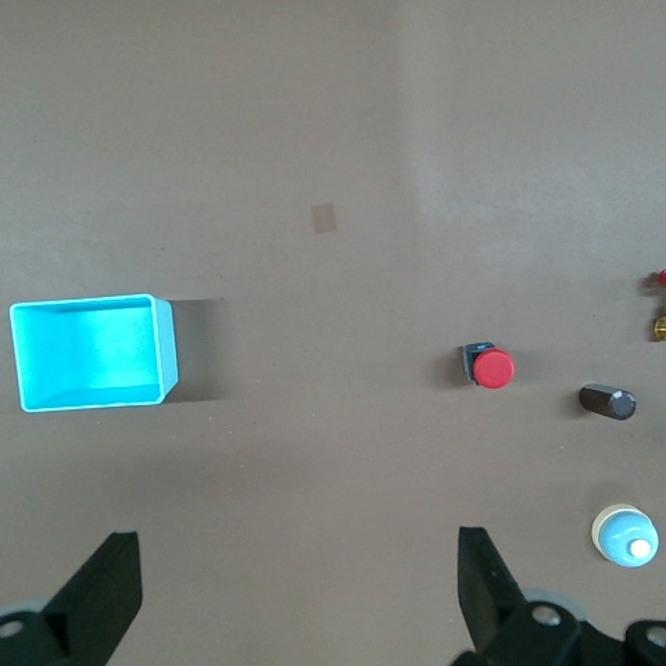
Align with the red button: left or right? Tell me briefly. The answer is right.
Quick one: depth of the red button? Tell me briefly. 509 mm or so.
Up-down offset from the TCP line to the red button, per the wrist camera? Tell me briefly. Estimate: 5 mm up.
